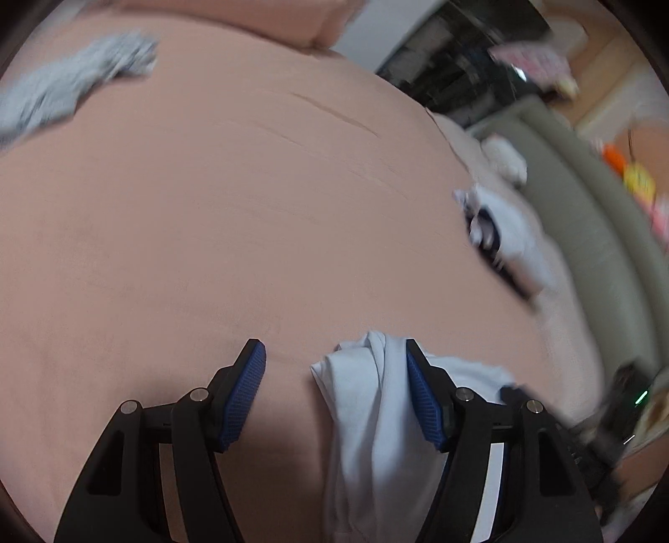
**Of the two, point 436,436 and point 468,157, which is closest to the camera?**
point 436,436

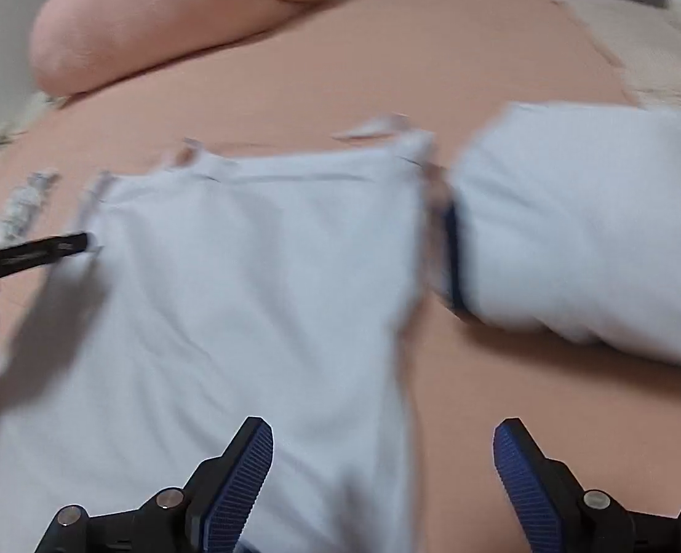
**Of the two, point 549,159 and point 589,301, which is closest to the camera?**
point 589,301

